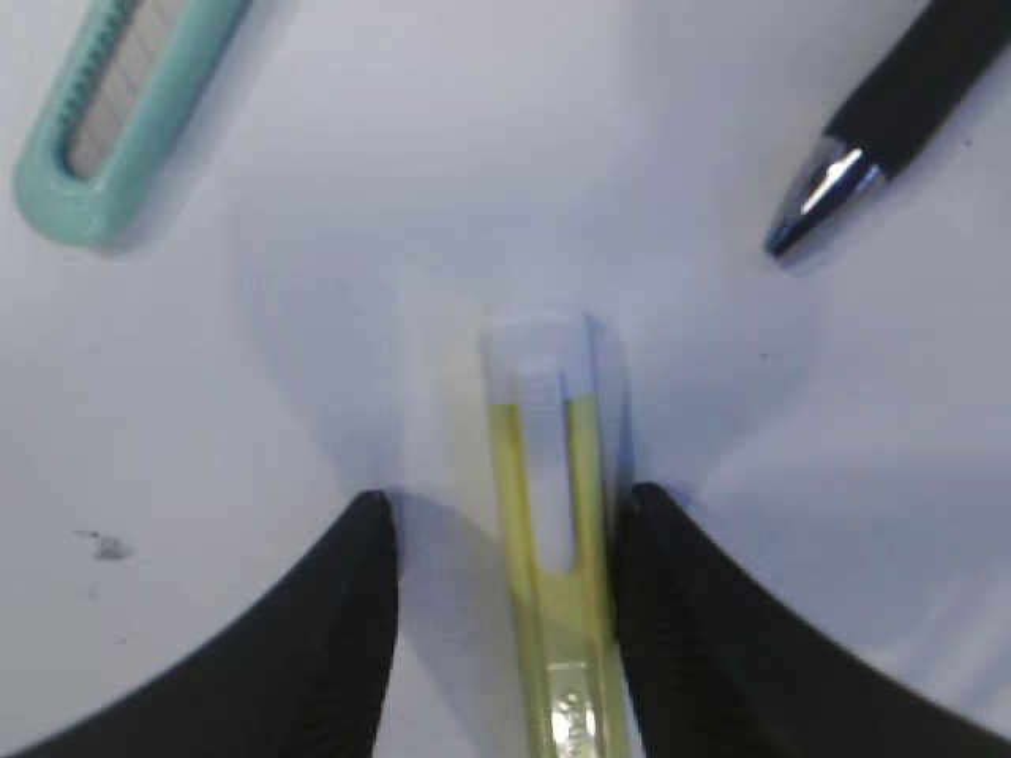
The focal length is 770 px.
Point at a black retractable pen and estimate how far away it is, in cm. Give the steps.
Pixel: (886, 122)
Opposite edges: (852, 94), (918, 150)
Span in pixels = √((918 - 852)² + (150 - 94)²) = 87 px
True span ≈ 1.1 cm
Distance = focal length × true span / span in pixels = 770 × 1.1 / 87 = 9.7 cm
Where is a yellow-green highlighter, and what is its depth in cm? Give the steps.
Pixel: (539, 354)
Opposite edges: (504, 542), (604, 533)
Span in pixels = √((604 - 504)² + (542 - 533)²) = 100 px
True span ≈ 1.5 cm
Distance = focal length × true span / span in pixels = 770 × 1.5 / 100 = 11.6 cm
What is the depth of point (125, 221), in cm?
11.2
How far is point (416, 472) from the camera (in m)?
0.121
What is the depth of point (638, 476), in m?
0.119
